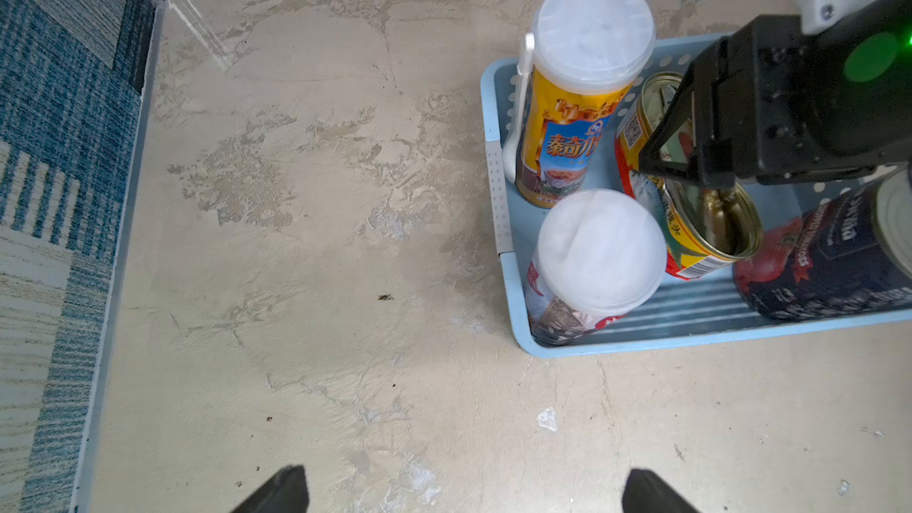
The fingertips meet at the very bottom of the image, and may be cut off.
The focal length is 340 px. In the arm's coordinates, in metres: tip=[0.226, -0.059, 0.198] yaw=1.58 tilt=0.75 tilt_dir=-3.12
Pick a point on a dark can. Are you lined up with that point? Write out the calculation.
Dark can: pixel (862, 255)
Spot straight below the gripper: (471, 429)
Offset right in the picture ~ 0.225 m
Offset up in the picture ~ 0.095 m
Picture right, in the arm's axes = (cos(yaw), sin(yaw)) = (cos(1.58), sin(1.58)) = (-0.009, 1.000)
Picture up, in the arm's axes = (-sin(yaw), cos(yaw)) = (-1.000, -0.009)
Move = offset right * picture right + offset up * picture up = 0.225 * (-0.009, 1.000) + 0.095 * (-1.000, -0.009) = (-0.097, 0.224) m
Goal = tip + move = (0.226, -0.059) + (-0.097, 0.224) = (0.129, 0.165) m
Distance to move = sqrt((-0.097)**2 + 0.224**2) = 0.244 m
Lined up (within 0.02 m)? 0.244 >= 0.02, so no
